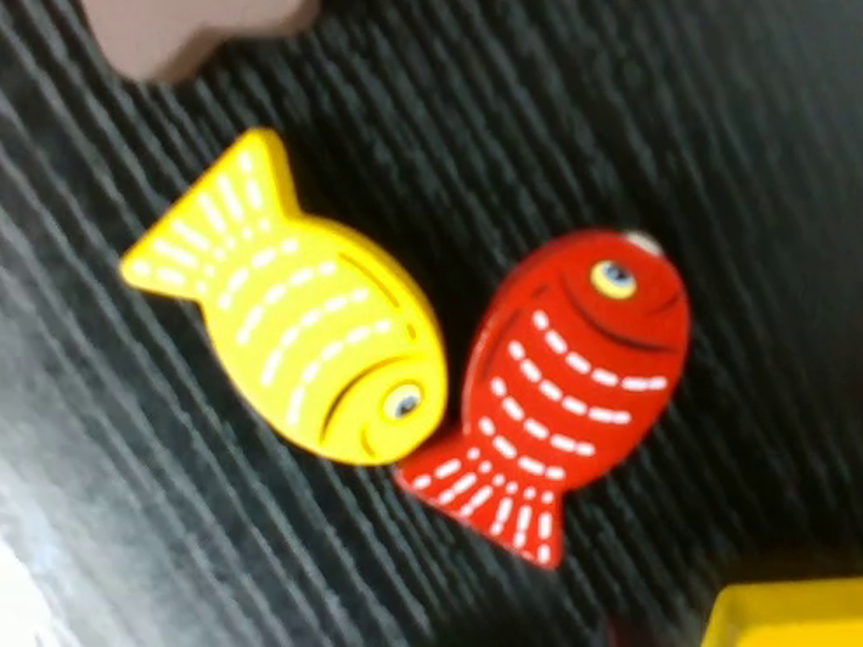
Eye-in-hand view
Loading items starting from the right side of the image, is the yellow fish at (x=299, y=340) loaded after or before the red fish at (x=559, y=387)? After
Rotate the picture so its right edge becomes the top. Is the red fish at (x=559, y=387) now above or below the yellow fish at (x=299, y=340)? Above
